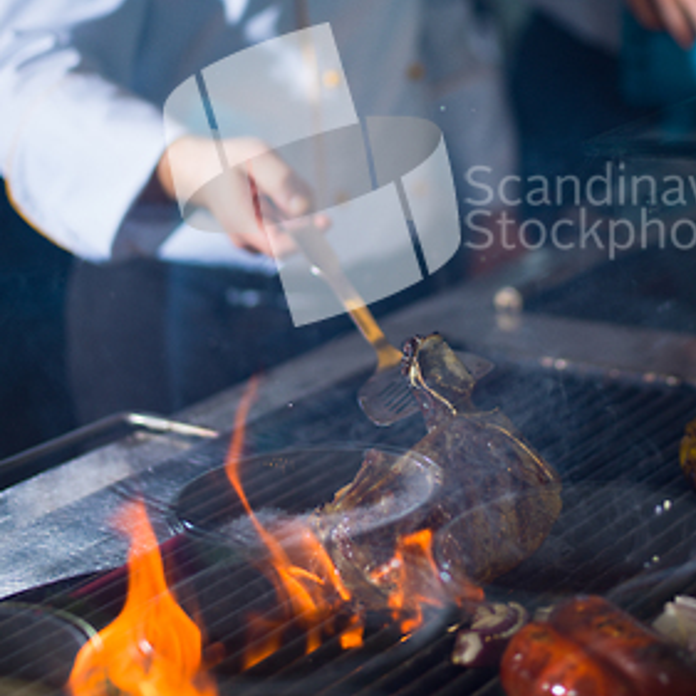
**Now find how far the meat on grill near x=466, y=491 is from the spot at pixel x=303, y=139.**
0.42 m

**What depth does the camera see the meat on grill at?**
1.07 m

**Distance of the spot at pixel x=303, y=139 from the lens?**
1.42 m

